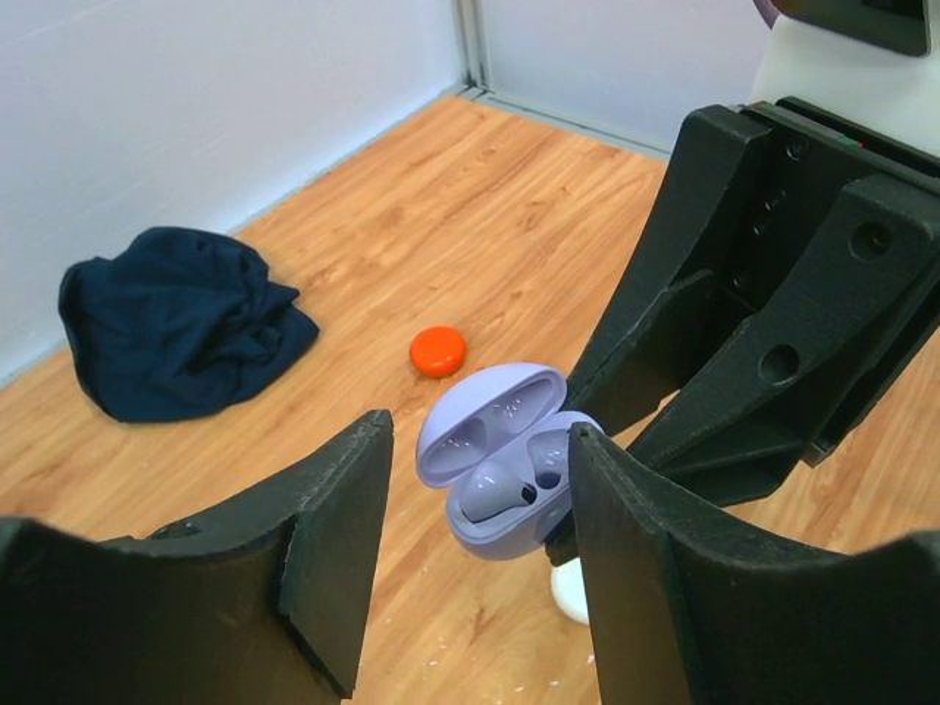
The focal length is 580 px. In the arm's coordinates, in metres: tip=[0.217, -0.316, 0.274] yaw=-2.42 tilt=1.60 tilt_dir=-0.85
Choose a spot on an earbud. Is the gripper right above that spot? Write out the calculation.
Earbud: at (494, 491)
Going straight down, the gripper lands at: (476, 429)
Error right in the picture ≈ 0.004 m
Error up in the picture ≈ -0.014 m
Picture right, in the arm's axes = (cos(yaw), sin(yaw)) = (cos(-2.42), sin(-2.42)) = (-0.751, -0.661)
Picture up, in the arm's axes = (-sin(yaw), cos(yaw)) = (0.661, -0.751)
Move = error right * picture right + error up * picture up = 0.004 * (-0.751, -0.661) + (-0.014) * (0.661, -0.751) = (-0.012, 0.008) m
New position = tip + move = (0.217, -0.316) + (-0.012, 0.008) = (0.205, -0.308) m
Distance to move = sqrt((-0.012)^2 + 0.008^2) = 0.014 m
Lined up (within 0.02 m)? 0.014 < 0.02, so yes
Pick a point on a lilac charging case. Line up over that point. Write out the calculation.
Lilac charging case: at (501, 414)
Going straight down, the gripper lands at: (476, 429)
Error right in the picture ≈ 0.006 m
Error up in the picture ≈ 0.005 m
Picture right, in the arm's axes = (cos(yaw), sin(yaw)) = (cos(-2.42), sin(-2.42)) = (-0.751, -0.661)
Picture up, in the arm's axes = (-sin(yaw), cos(yaw)) = (0.661, -0.751)
Move = error right * picture right + error up * picture up = 0.006 * (-0.751, -0.661) + 0.005 * (0.661, -0.751) = (-0.001, -0.008) m
New position = tip + move = (0.217, -0.316) + (-0.001, -0.008) = (0.216, -0.324) m
Distance to move = sqrt((-0.001)^2 + (-0.008)^2) = 0.008 m
Already lined up (within 0.02 m)? 0.008 < 0.02, so yes
